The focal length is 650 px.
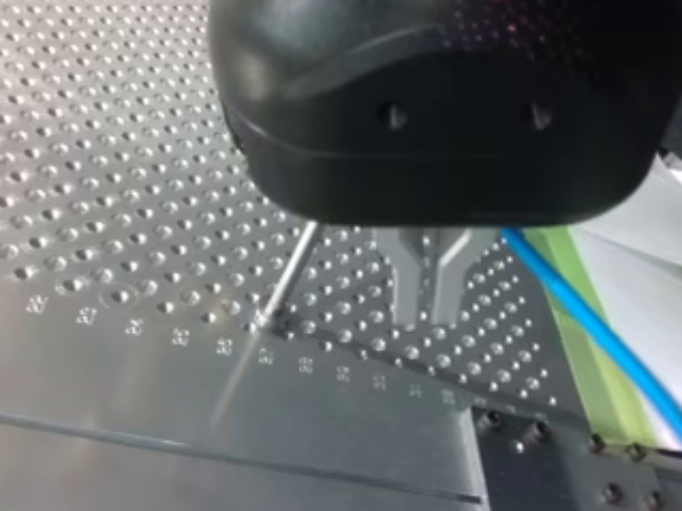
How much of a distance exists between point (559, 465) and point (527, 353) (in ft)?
0.253

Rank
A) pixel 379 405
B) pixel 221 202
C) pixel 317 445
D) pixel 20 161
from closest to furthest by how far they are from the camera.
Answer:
pixel 317 445 → pixel 379 405 → pixel 20 161 → pixel 221 202

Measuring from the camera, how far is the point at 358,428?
0.987ft

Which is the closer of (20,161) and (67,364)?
(67,364)

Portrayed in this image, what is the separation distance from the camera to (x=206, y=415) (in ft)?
0.904

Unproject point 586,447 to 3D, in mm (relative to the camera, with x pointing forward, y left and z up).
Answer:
(352, -137, -107)

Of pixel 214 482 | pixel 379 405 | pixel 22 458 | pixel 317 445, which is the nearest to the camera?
pixel 22 458

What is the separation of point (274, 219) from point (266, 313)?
0.081m

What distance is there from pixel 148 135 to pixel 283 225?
3.82 inches

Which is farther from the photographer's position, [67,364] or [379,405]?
[379,405]

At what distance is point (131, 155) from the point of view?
0.374 metres

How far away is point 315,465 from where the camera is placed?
0.913 ft

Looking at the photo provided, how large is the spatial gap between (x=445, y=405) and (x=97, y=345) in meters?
0.170

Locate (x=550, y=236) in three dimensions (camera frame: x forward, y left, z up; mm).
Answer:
(505, -165, 15)

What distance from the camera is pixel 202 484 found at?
25.4 centimetres

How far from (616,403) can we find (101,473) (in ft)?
0.976

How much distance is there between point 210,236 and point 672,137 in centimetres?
72.7

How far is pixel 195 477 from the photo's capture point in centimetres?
25.4

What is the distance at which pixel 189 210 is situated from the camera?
0.361 metres

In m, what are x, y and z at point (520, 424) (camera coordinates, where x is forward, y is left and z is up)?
(0.337, -0.095, -0.090)

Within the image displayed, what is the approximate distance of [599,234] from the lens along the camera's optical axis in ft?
1.791

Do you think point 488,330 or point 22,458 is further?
point 488,330

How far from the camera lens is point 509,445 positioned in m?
0.324
